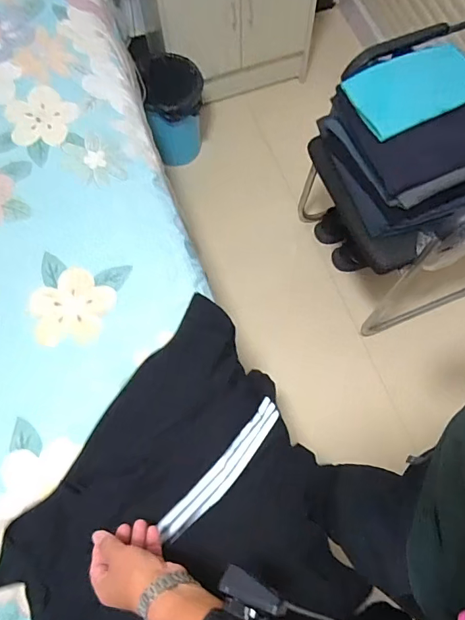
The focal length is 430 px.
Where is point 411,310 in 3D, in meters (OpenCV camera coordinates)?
(0.615, 0.028, 1.463)

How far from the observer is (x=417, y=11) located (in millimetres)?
1840

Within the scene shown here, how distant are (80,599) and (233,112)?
1753 mm

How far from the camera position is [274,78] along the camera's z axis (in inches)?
74.02

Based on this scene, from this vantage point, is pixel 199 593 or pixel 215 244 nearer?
pixel 199 593

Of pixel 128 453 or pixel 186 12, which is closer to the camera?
pixel 128 453

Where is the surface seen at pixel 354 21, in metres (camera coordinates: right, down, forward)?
(0.483, -1.071, 1.910)

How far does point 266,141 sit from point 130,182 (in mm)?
995

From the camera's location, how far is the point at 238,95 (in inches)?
73.12

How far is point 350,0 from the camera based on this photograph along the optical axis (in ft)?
6.12

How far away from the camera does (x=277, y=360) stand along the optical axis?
1403 mm

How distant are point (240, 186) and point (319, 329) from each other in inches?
27.55

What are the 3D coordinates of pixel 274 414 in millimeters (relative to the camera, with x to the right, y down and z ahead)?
(85, 220, 825)

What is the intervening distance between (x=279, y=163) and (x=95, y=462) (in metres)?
1.50

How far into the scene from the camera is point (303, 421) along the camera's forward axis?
1.30 m

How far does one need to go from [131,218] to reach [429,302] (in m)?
1.02

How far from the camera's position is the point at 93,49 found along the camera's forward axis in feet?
4.02

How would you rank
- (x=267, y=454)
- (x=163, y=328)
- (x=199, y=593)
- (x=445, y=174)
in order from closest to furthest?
(x=199, y=593) < (x=267, y=454) < (x=163, y=328) < (x=445, y=174)

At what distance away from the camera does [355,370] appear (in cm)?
136.1

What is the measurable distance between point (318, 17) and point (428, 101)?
0.97m

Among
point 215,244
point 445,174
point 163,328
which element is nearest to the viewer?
point 163,328

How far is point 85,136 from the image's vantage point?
3.589 feet

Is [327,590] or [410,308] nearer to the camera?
[327,590]
